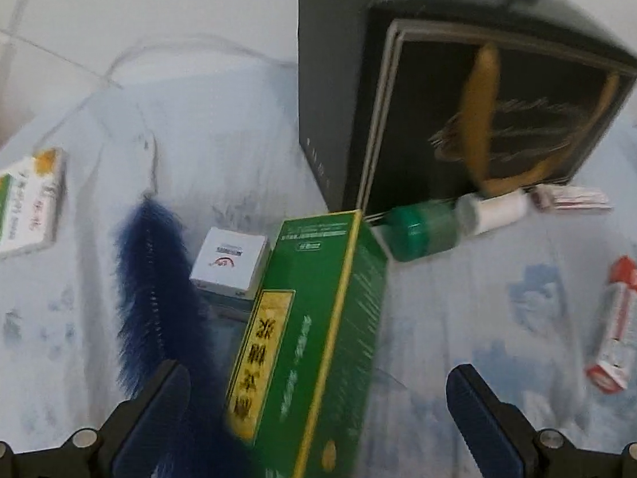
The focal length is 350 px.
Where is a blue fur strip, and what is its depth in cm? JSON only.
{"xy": [162, 294], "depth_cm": 23.5}
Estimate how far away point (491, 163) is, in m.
0.226
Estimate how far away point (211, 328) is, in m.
0.227
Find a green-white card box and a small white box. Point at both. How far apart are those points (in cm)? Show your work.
Green-white card box: at (13, 211), depth ≈ 24.7 cm
Small white box: at (231, 263), depth ≈ 18.6 cm
Gap across the image ≈ 25.3 cm
Depth gap = 24.7 - 18.6 = 6.1 cm
Total distance = √(gap across the image² + depth gap²) = √(25.3² + 6.1²) = 26.0 cm
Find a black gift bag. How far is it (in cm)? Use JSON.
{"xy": [460, 94], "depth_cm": 16.3}
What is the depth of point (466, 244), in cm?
26.6
